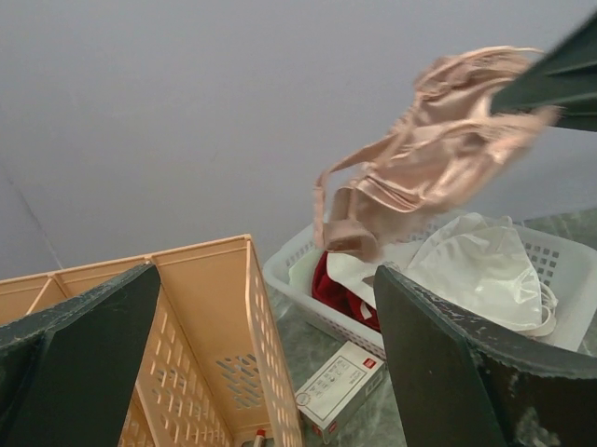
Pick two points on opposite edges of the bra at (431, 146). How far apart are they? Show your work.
Actual size ≈ 19.5 cm
Edge pixels: (315, 244), (530, 64)
Size in pixels = sqrt((530 - 315)^2 + (244 - 64)^2) = 280 px
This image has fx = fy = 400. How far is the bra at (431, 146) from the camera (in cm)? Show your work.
Depth = focal length * actual size / size in pixels = 400 * 19.5 / 280 = 27.9 cm
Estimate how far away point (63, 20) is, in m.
0.510
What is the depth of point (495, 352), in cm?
7.1
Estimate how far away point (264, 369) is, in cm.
27.5
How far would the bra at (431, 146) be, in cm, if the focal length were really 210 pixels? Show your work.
Depth = focal length * actual size / size in pixels = 210 * 19.5 / 280 = 14.6 cm
